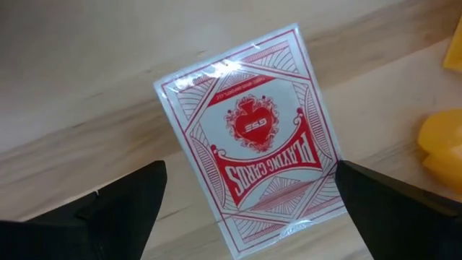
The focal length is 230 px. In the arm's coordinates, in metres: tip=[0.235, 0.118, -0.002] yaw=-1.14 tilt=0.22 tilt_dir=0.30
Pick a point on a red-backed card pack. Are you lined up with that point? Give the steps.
Red-backed card pack: pixel (252, 137)
Spot straight below the gripper: (251, 165)
Gap right in the picture: about 0.000 m
Gap up in the picture: about 0.015 m
Picture right, in the arm's axes = (cos(yaw), sin(yaw)) = (cos(-1.14), sin(-1.14)) = (0.418, -0.909)
Picture up, in the arm's axes = (-sin(yaw), cos(yaw)) = (0.909, 0.418)
Move = gap right * picture right + gap up * picture up = 0.000 * (0.418, -0.909) + 0.015 * (0.909, 0.418) = (0.014, 0.006) m
Target = tip + move = (0.235, 0.118) + (0.014, 0.006) = (0.249, 0.124) m
Length of the move = sqrt(0.014^2 + 0.006^2) = 0.015 m
Lined up (within 0.02 m)? 0.015 < 0.02, so yes
